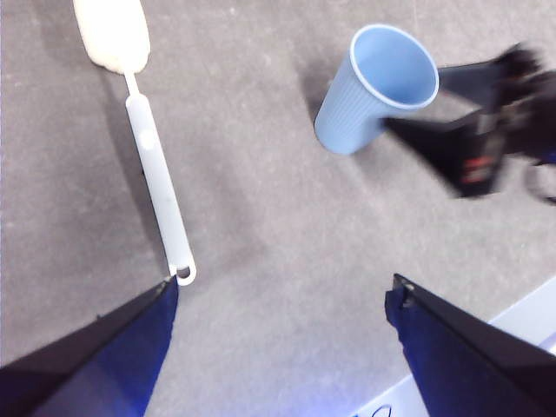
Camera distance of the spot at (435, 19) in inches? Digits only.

22.0

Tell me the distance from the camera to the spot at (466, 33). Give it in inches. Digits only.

22.4

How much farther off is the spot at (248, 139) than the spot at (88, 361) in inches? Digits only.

12.6

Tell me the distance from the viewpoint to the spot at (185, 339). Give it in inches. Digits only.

12.0

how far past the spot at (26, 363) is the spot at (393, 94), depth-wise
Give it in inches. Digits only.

12.3

